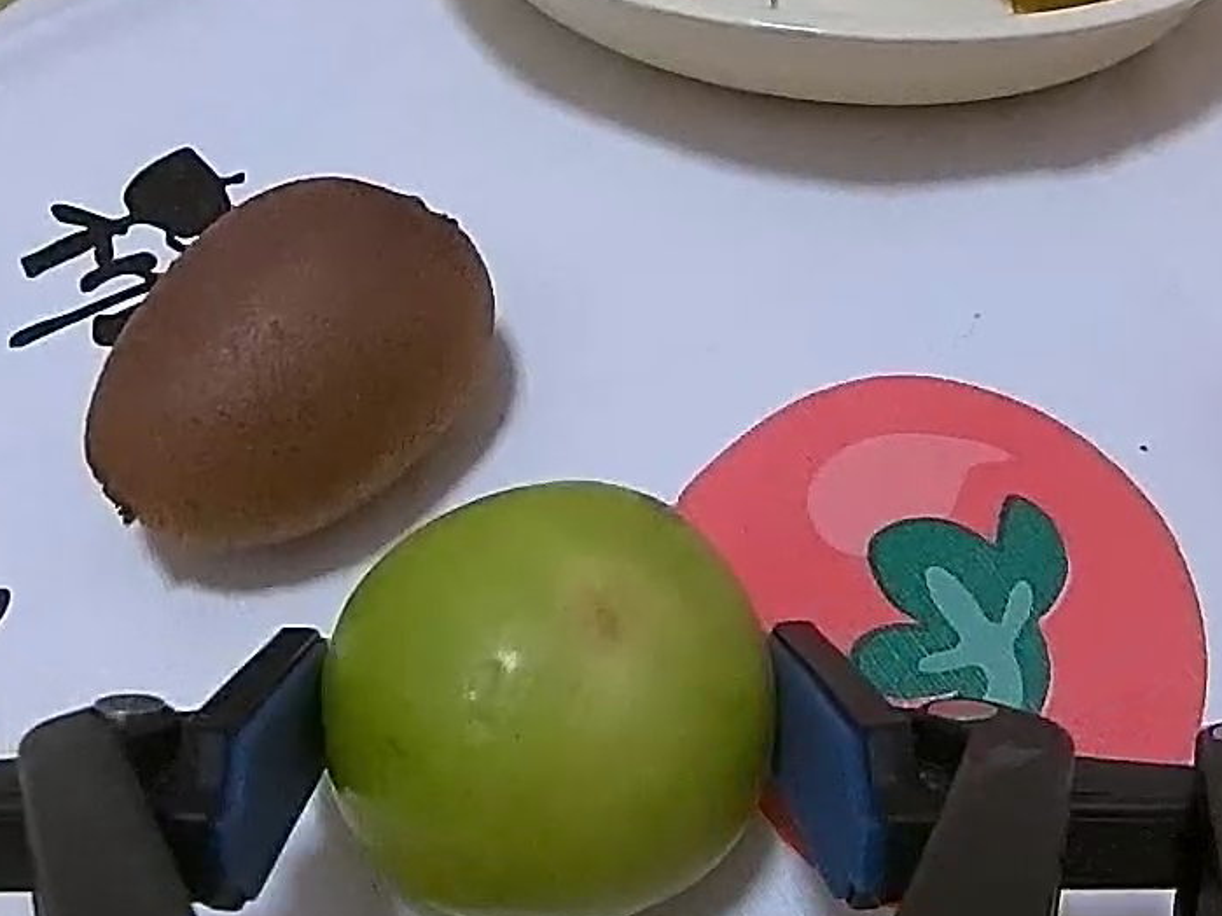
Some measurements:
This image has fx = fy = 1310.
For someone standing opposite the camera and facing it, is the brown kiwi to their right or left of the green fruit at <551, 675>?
right
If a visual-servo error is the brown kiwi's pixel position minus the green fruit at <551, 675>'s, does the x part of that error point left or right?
left
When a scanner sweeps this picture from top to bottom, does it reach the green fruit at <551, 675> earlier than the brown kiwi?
no
